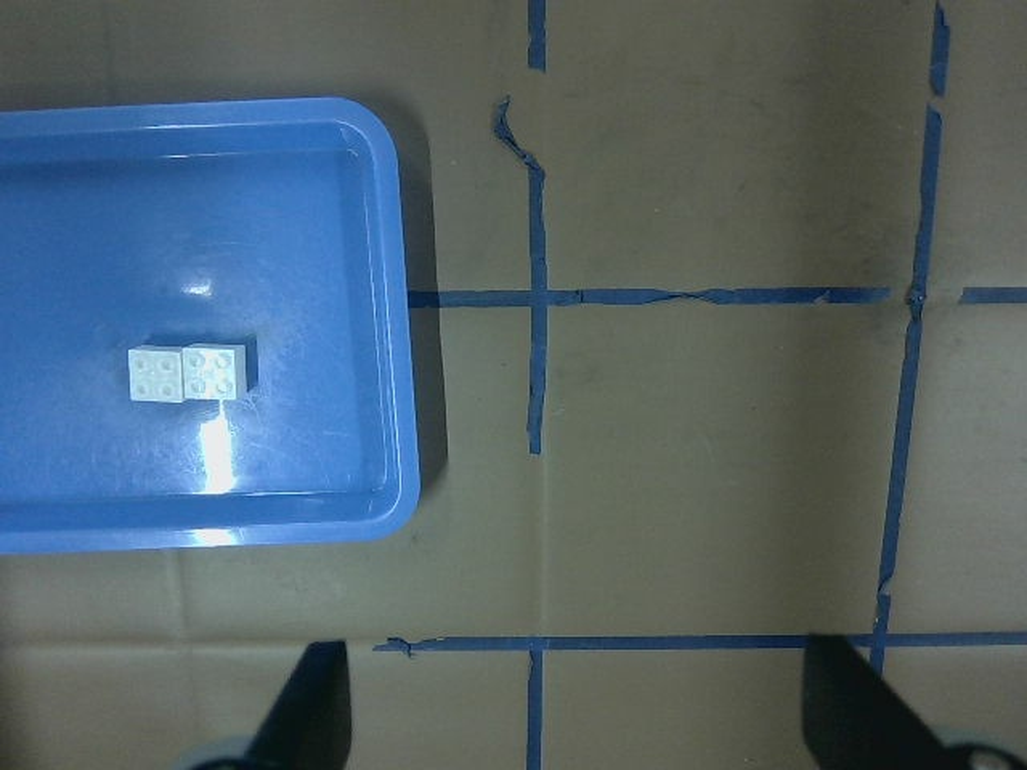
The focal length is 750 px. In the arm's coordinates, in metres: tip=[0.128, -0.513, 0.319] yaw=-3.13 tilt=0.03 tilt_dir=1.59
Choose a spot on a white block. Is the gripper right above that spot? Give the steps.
White block: at (154, 368)
Spot straight below the gripper: (536, 402)
Error right in the picture: about -0.234 m
Error up in the picture: about 0.030 m
Picture right, in the arm's axes = (cos(yaw), sin(yaw)) = (cos(-3.13), sin(-3.13)) = (-1.000, -0.012)
Picture up, in the arm's axes = (-sin(yaw), cos(yaw)) = (0.012, -1.000)
Move = error right * picture right + error up * picture up = -0.234 * (-1.000, -0.012) + 0.030 * (0.012, -1.000) = (0.234, -0.027) m
Target = tip + move = (0.128, -0.513) + (0.234, -0.027) = (0.362, -0.540) m
Distance to move = sqrt(0.234^2 + (-0.027)^2) = 0.236 m
Lined up (within 0.02 m)? 0.236 >= 0.02, so no
